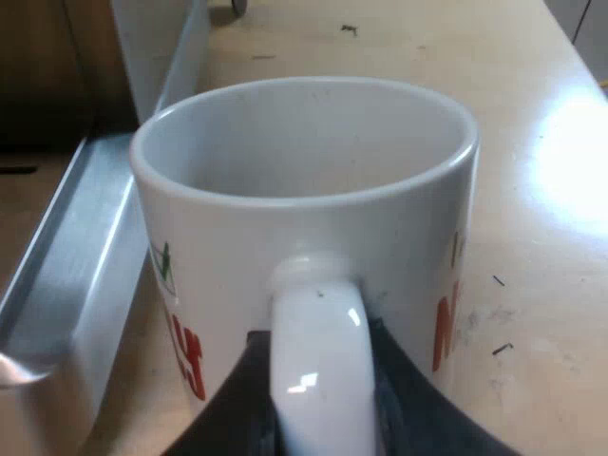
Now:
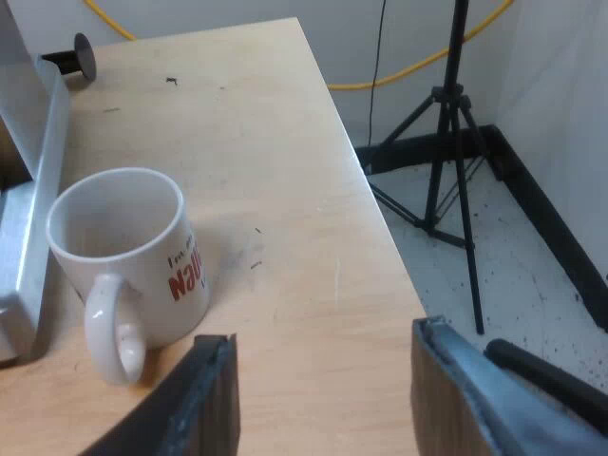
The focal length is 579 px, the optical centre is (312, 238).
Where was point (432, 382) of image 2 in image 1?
out of view
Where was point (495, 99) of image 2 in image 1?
out of view
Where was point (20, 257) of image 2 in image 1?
[94, 267]
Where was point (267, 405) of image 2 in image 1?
out of view
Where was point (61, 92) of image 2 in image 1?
[200, 18]
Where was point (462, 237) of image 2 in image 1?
out of view
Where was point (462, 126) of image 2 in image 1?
out of view
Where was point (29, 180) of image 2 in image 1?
[136, 129]
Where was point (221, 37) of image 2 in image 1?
out of view
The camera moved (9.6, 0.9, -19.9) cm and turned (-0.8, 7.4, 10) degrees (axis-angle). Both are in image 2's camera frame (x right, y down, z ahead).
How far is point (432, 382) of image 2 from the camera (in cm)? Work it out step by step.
Same point in image 1: out of view, so can't triangulate
Estimated depth ≈ 10.9 cm
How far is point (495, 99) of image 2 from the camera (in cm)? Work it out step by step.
Same point in image 1: out of view, so can't triangulate
Estimated depth ≈ 153.2 cm
